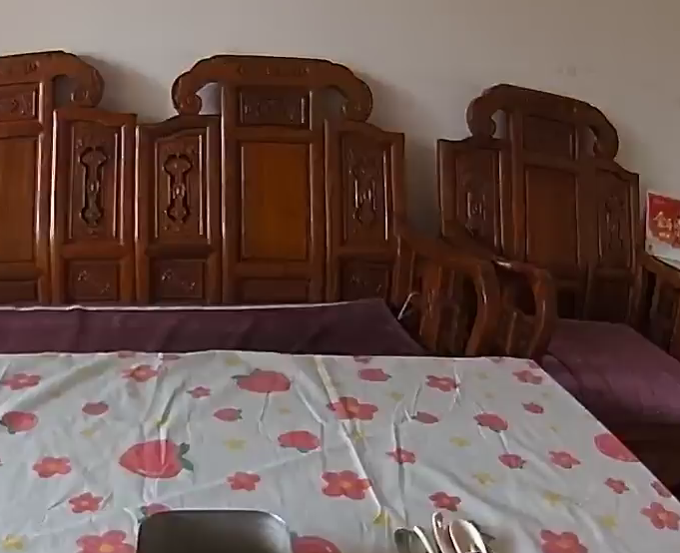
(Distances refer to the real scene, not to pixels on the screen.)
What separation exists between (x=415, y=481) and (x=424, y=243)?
34.15 inches

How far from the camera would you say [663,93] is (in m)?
1.82

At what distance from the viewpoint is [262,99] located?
155.6 cm

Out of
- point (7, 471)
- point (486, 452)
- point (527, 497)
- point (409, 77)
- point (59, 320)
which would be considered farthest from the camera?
point (409, 77)

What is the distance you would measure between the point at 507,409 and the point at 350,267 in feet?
2.69

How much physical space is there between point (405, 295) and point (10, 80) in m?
1.18

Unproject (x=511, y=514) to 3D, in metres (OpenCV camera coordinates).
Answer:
(0.193, 0.241, 0.605)

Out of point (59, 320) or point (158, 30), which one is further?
point (158, 30)

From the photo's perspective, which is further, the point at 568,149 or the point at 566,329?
the point at 568,149

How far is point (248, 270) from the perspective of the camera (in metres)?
1.56

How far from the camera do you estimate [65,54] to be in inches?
56.39

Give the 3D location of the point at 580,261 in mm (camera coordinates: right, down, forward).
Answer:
(725, -70, 1751)

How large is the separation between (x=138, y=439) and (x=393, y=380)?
0.40 meters

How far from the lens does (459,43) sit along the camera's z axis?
1.67m

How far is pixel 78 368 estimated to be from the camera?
0.82 metres

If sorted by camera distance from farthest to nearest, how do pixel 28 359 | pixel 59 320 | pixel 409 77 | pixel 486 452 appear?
1. pixel 409 77
2. pixel 59 320
3. pixel 28 359
4. pixel 486 452

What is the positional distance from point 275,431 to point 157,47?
119.2cm

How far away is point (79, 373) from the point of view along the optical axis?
80.9 cm

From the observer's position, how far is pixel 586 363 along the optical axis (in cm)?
131.4

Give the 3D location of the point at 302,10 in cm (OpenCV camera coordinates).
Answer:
(-6.7, -72.6, 156.7)

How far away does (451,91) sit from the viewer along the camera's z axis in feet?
5.55

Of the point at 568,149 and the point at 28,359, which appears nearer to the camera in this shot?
the point at 28,359

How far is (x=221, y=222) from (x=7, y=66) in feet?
2.36
